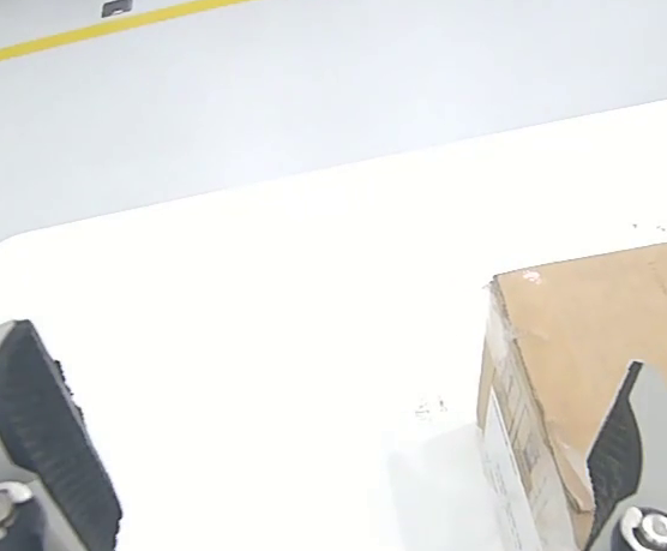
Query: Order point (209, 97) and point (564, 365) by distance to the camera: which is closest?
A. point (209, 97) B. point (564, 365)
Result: B.
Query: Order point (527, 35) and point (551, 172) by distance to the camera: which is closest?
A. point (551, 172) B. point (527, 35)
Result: A.
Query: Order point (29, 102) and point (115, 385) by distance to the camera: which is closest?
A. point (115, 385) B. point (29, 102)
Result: A.
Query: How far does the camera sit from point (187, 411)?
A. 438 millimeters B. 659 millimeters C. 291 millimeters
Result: A.
